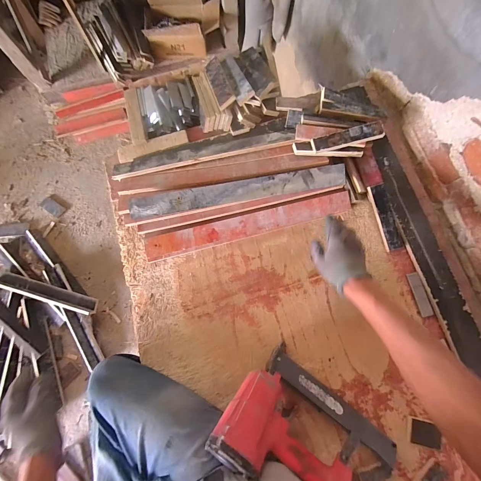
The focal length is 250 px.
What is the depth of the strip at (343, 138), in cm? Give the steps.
Edge pixels: (312, 148), (383, 127)
Real size ≈ 17.2 cm
Apparent size = √((383 − 312)² + (148 − 127)²) = 74 px
Distance = focal length × real size ÷ apparent size = 250 × 17.2 ÷ 74 = 58.1 cm
